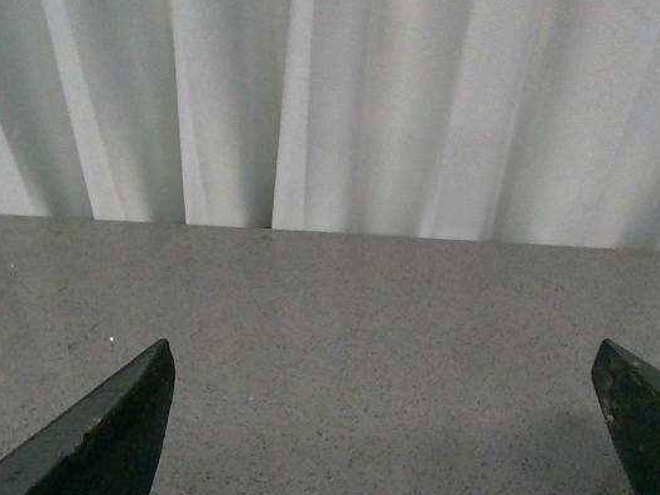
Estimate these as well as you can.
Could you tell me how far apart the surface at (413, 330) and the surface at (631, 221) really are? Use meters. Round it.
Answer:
0.36 meters
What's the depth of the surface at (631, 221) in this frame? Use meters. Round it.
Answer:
0.66 meters
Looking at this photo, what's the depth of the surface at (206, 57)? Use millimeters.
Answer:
573 millimeters
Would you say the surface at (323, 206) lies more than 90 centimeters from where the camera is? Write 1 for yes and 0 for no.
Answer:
0
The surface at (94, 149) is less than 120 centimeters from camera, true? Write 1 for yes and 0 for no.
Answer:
1
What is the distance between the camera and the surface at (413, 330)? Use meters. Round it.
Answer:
0.52 meters
